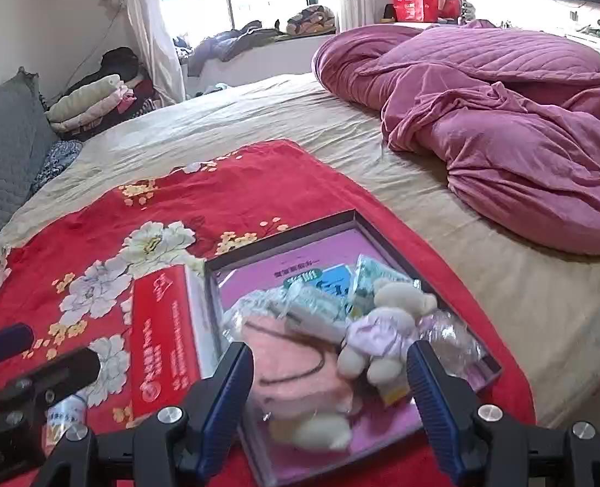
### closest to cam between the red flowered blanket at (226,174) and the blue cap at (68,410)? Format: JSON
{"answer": "blue cap"}

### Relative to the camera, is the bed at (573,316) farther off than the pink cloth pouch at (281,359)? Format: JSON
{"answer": true}

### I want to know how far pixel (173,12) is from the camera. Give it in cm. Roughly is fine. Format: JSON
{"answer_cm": 261}

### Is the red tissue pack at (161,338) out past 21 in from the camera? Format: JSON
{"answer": false}

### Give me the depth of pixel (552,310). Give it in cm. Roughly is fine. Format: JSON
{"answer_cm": 31}

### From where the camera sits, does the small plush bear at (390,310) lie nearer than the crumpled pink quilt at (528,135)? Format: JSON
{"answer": true}

